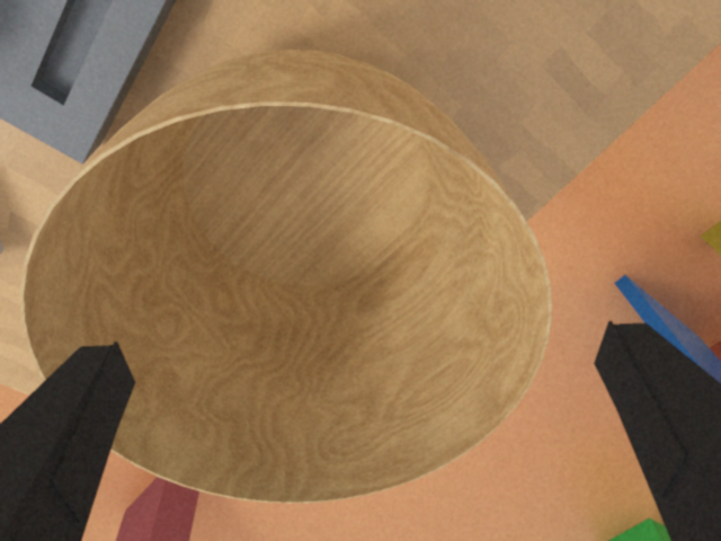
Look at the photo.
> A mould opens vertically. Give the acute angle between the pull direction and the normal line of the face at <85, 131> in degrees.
0°.
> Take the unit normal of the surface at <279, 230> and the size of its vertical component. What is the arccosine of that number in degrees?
0°.
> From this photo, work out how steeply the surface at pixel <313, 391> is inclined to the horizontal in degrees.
83°.
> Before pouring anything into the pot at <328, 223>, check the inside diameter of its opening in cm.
23.3 cm.
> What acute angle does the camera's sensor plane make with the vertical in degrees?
55°.
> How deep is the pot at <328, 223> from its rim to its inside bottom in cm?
17.7 cm.
